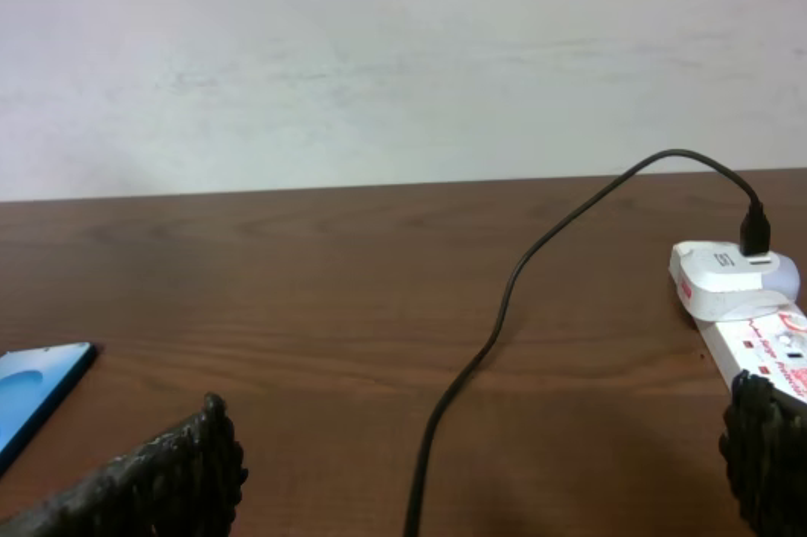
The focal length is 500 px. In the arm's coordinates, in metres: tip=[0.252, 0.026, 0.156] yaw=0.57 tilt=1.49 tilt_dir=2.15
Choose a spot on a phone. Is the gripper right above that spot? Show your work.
Phone: at (34, 376)
Going straight down, the gripper lands: below the image
Error right in the image ≈ -0.334 m
Error up in the image ≈ 0.203 m
Image right, in the arm's axes = (cos(yaw), sin(yaw)) = (cos(0.57), sin(0.57)) = (0.842, 0.540)
Image up, in the arm's axes = (-sin(yaw), cos(yaw)) = (-0.540, 0.842)
Move = error right × image right + error up × image up = -0.334 × (0.842, 0.540) + 0.203 × (-0.540, 0.842) = (-0.391, -0.009) m
Goal = tip + move = (0.252, 0.026) + (-0.391, -0.009) = (-0.139, 0.017) m
Distance to move = √((-0.391)² + (-0.009)²) = 0.391 m
Lined up (within 0.02 m)? 0.391 ≥ 0.02, so no
